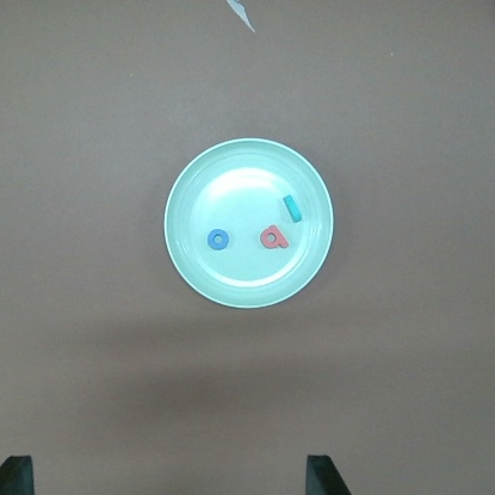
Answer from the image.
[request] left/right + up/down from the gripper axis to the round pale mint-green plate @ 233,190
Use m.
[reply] right 0.049 m / up 0.148 m
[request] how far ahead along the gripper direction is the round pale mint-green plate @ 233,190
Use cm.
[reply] around 40.3 cm
